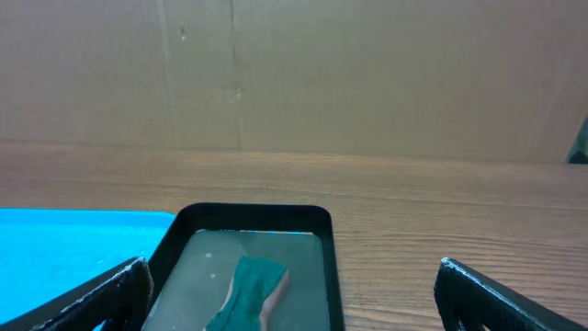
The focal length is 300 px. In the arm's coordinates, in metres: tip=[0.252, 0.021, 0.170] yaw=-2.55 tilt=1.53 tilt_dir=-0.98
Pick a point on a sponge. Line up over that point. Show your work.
Sponge: at (250, 290)
Going straight down, the gripper lands: below the image
Gap right in the image ≈ -0.039 m
Gap up in the image ≈ 0.124 m
Image right, in the arm's axes = (cos(yaw), sin(yaw)) = (cos(-2.55), sin(-2.55)) = (-0.830, -0.558)
Image up, in the arm's axes = (-sin(yaw), cos(yaw)) = (0.558, -0.830)
Move = gap right × image right + gap up × image up = -0.039 × (-0.830, -0.558) + 0.124 × (0.558, -0.830) = (0.102, -0.081) m
New position = tip + move = (0.252, 0.021) + (0.102, -0.081) = (0.354, -0.060) m
Length of the move = √(0.102² + (-0.081)²) = 0.130 m
Lined up before moving (within 0.02 m)? 0.130 ≥ 0.02, so no
